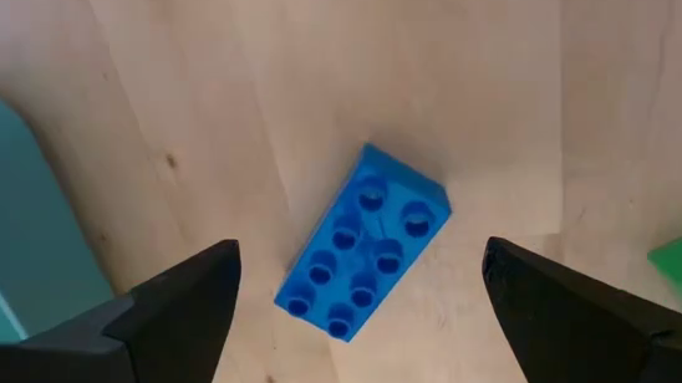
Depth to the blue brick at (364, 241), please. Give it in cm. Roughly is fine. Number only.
14

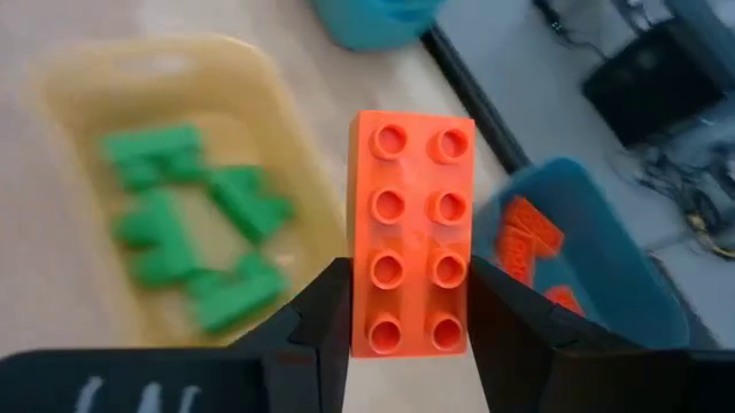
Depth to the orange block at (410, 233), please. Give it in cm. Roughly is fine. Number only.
10

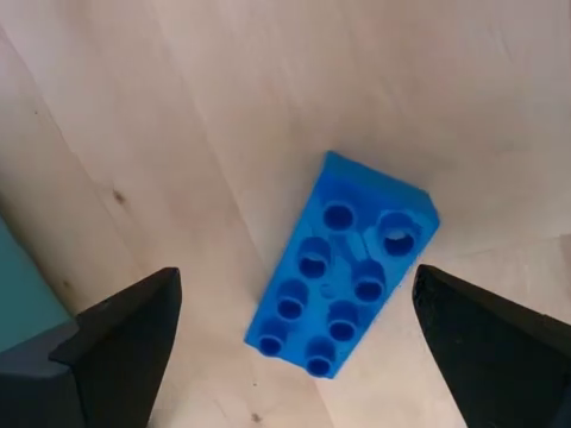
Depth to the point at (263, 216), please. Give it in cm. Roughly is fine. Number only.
13

